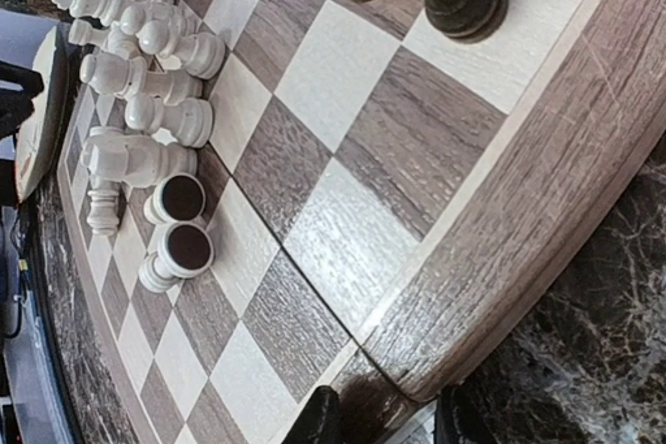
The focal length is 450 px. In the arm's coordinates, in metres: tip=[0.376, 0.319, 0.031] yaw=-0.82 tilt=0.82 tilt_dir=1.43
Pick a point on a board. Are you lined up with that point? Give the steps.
Board: pixel (403, 179)
Going straight down, the gripper lands at: (389, 406)
Error right in the image ≈ 0.010 m
Error up in the image ≈ 0.051 m
Image right, in the arm's axes = (cos(yaw), sin(yaw)) = (cos(-0.82), sin(-0.82)) = (0.682, -0.731)
Image up, in the arm's axes = (-sin(yaw), cos(yaw)) = (0.731, 0.682)
Move = error right × image right + error up × image up = 0.010 × (0.682, -0.731) + 0.051 × (0.731, 0.682) = (0.044, 0.027) m
Goal = tip + move = (0.376, 0.319) + (0.044, 0.027) = (0.420, 0.346) m
Distance to move = √(0.044² + 0.027²) = 0.052 m
Lined up (within 0.02 m)? 0.052 ≥ 0.02, so no
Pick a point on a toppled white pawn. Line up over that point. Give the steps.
Toppled white pawn: pixel (189, 120)
Going straight down, the gripper lands at: (389, 406)
Error right in the image ≈ -0.066 m
Error up in the image ≈ 0.076 m
Image right, in the arm's axes = (cos(yaw), sin(yaw)) = (cos(-0.82), sin(-0.82)) = (0.682, -0.731)
Image up, in the arm's axes = (-sin(yaw), cos(yaw)) = (0.731, 0.682)
Move = error right × image right + error up × image up = -0.066 × (0.682, -0.731) + 0.076 × (0.731, 0.682) = (0.011, 0.100) m
Goal = tip + move = (0.376, 0.319) + (0.011, 0.100) = (0.387, 0.419) m
Distance to move = √(0.011² + 0.100²) = 0.101 m
Lined up before the move (within 0.02 m)? 0.101 ≥ 0.02, so no
